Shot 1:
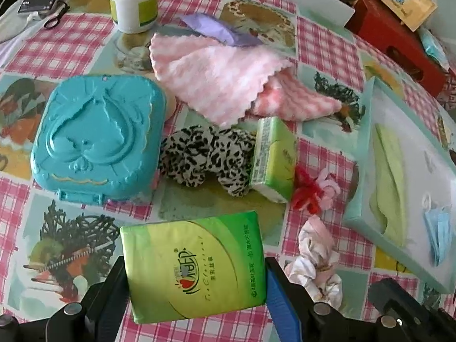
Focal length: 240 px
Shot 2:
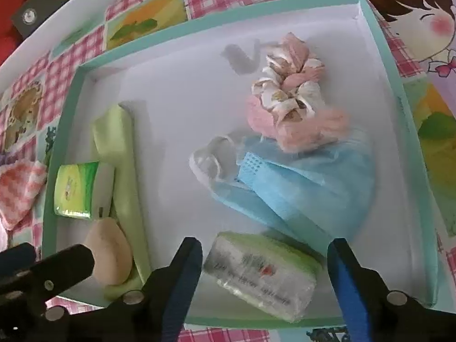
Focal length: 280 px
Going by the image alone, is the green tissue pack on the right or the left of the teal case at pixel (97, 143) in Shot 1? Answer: right
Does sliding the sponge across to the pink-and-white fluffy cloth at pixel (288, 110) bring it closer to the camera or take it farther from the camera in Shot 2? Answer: farther
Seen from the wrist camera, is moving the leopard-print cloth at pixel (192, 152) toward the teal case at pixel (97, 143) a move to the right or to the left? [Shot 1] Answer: left
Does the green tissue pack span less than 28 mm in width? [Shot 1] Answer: no
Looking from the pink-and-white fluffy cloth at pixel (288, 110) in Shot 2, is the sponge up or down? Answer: down
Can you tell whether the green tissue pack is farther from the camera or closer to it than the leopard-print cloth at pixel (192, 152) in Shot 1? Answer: closer
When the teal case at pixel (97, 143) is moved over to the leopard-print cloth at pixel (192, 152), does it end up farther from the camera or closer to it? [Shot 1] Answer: farther
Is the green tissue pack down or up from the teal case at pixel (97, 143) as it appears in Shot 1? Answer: down
